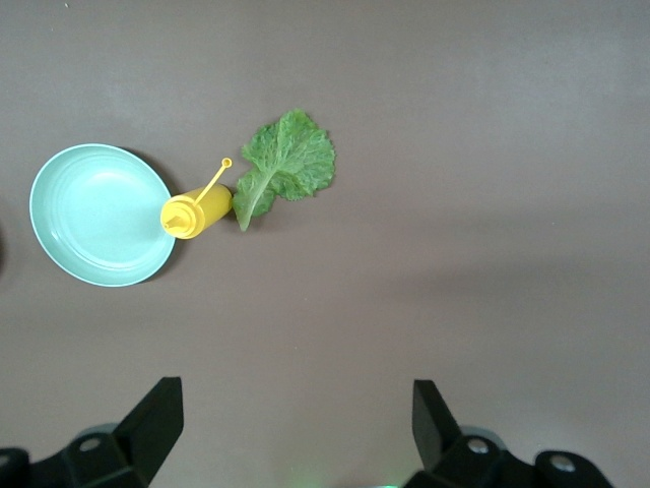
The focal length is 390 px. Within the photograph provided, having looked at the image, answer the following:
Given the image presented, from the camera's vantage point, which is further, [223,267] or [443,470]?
[223,267]

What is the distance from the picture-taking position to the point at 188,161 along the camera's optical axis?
54.3cm

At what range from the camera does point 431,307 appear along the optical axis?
60.2cm

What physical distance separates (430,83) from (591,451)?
2.209 feet

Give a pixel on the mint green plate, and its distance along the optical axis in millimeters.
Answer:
(100, 214), 554 millimeters

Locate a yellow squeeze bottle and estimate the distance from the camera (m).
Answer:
[195, 212], 0.416 m

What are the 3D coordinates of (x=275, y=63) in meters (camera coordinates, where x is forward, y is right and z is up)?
(0.513, -0.068, 0.239)

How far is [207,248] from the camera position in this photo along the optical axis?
575 mm

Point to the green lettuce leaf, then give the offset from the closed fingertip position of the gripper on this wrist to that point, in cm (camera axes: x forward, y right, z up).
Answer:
(289, 164), offset (36.1, -3.9, 16.8)

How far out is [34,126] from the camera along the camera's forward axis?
1.731ft

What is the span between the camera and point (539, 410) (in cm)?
65.1

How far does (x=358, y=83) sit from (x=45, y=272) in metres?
0.530

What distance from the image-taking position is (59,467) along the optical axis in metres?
0.098

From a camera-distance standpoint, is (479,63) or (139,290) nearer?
(479,63)

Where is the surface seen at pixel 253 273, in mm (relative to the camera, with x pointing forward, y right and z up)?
(586, -110, -42)

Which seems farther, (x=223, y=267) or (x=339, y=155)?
(x=223, y=267)

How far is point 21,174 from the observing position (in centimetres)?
54.3

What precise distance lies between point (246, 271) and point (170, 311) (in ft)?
0.444

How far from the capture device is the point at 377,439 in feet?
2.172

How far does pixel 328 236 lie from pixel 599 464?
62.6 cm
